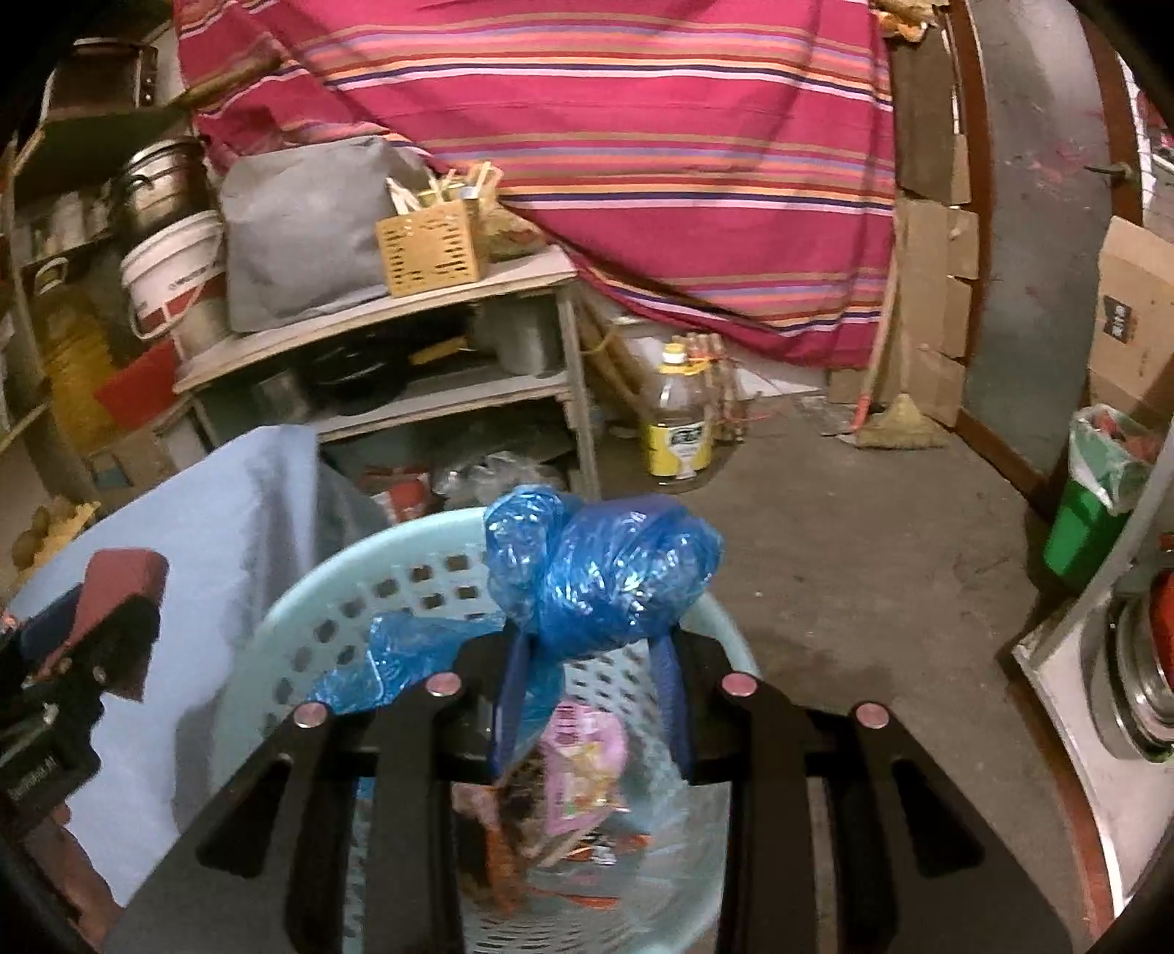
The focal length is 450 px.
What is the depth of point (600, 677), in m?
0.277
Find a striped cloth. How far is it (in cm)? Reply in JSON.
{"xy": [706, 150], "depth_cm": 78.5}
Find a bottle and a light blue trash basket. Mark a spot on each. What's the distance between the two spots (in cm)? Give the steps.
Bottle: pixel (679, 435), depth: about 95.0 cm
Light blue trash basket: pixel (425, 568), depth: about 25.4 cm
Gap in the image plane: about 32.5 cm
Depth gap = 95.0 - 25.4 = 69.6 cm
Total distance = sqrt(gap in the image plane^2 + depth gap^2) = sqrt(32.5^2 + 69.6^2) = 76.8 cm
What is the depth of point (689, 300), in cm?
103.0
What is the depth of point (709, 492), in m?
1.036
